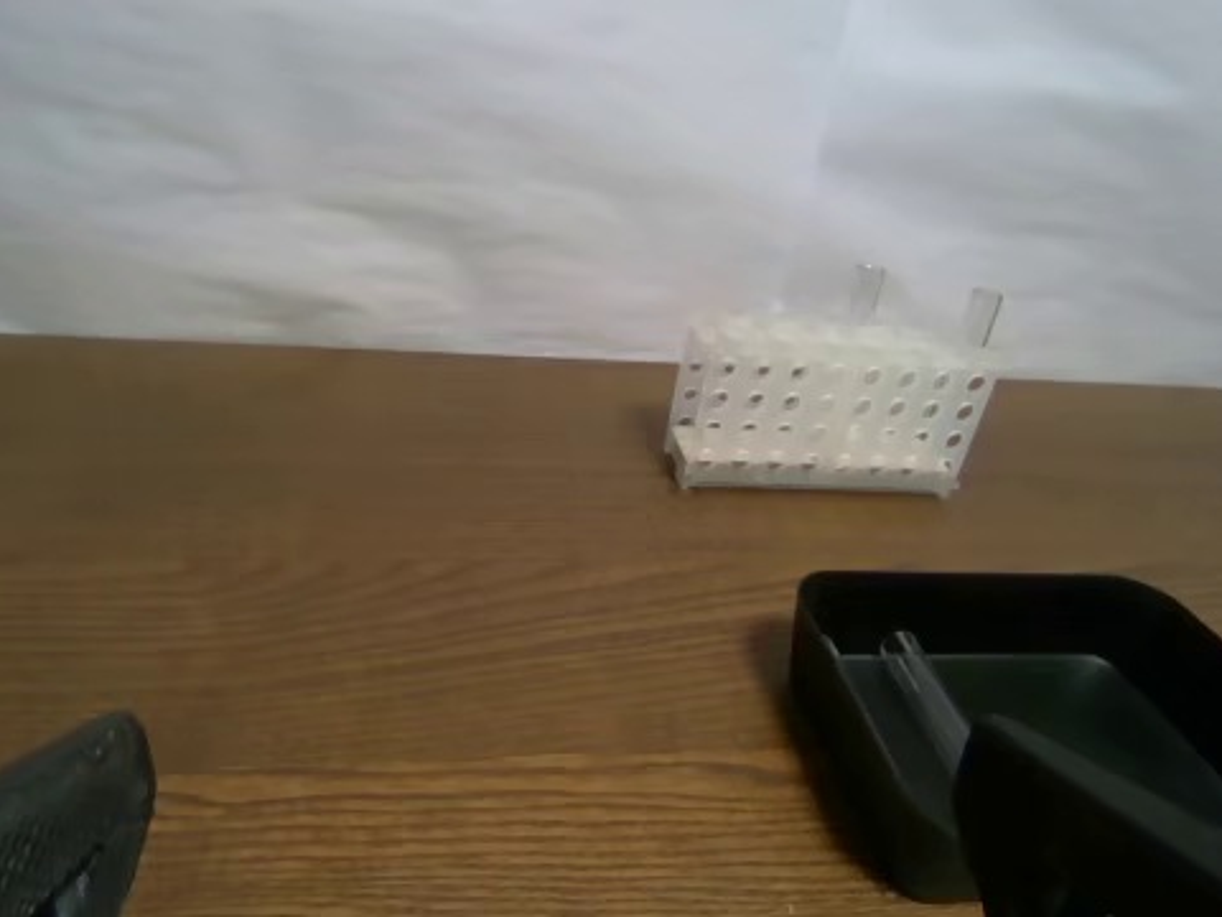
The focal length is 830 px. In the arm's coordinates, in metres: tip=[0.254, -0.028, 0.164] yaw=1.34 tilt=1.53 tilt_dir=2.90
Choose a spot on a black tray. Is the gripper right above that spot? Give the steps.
Black tray: pixel (1088, 658)
Spot straight below the gripper: below the picture
Error right in the picture ≈ 0.268 m
Error up in the picture ≈ 0.235 m
Picture right, in the arm's axes = (cos(yaw), sin(yaw)) = (cos(1.34), sin(1.34)) = (0.229, 0.973)
Picture up, in the arm's axes = (-sin(yaw), cos(yaw)) = (-0.973, 0.229)
Move = error right × picture right + error up × picture up = 0.268 × (0.229, 0.973) + 0.235 × (-0.973, 0.229) = (-0.167, 0.315) m
Target = tip + move = (0.254, -0.028) + (-0.167, 0.315) = (0.087, 0.287) m
Length of the move = √((-0.167)² + 0.315²) = 0.357 m
Lined up (within 0.02 m)? 0.357 ≥ 0.02, so no
